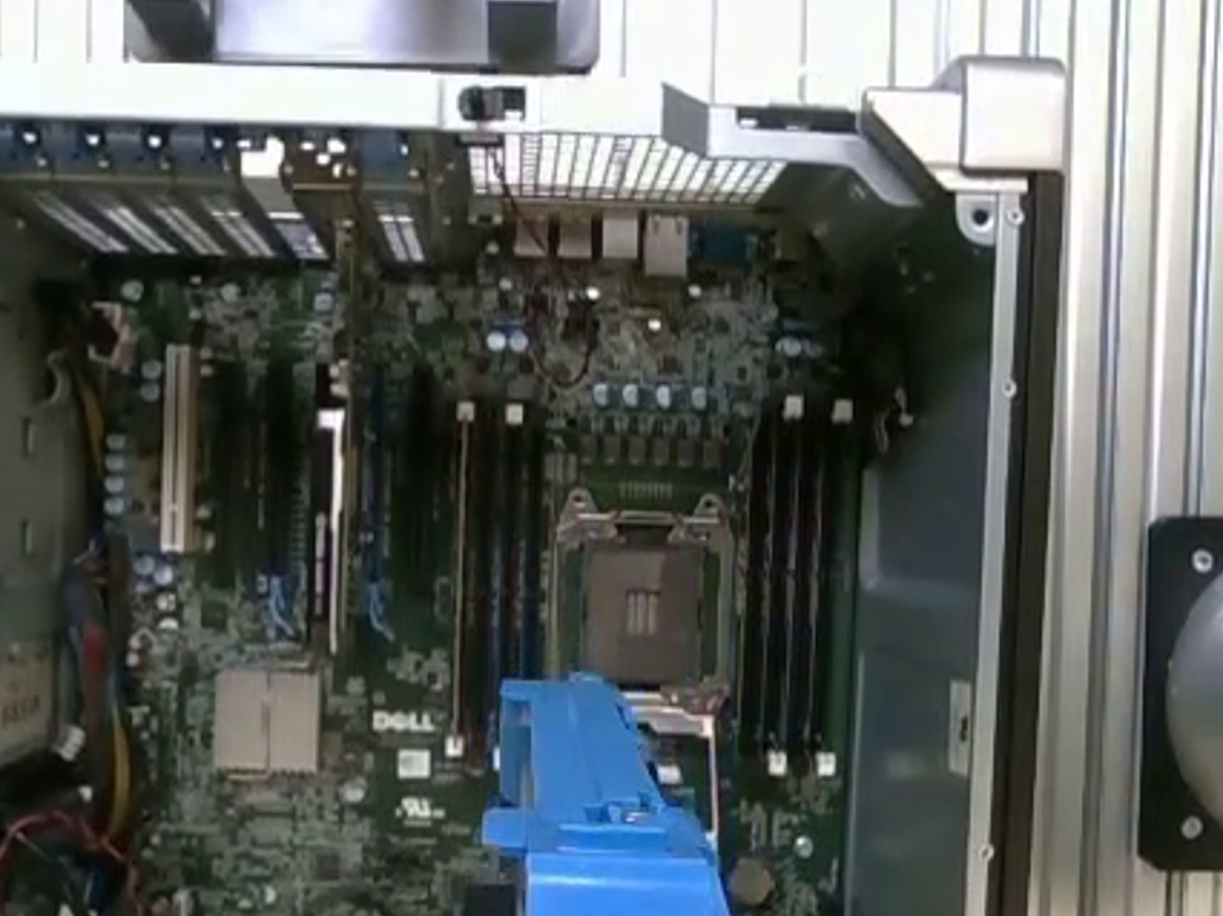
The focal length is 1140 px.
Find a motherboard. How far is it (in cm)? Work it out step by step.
Location: (389, 495)
Opposite edges: (130, 590), (844, 618)
Size in the image = sqrt((844 - 130)**2 + (618 - 590)**2) = 715 px
Real size ~ 30.7 cm
Distance = focal length * real size / size in the image = 1140 * 30.7 / 715 = 48.9 cm
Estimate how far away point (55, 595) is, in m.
0.46
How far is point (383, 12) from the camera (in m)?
0.49
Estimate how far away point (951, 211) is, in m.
0.34
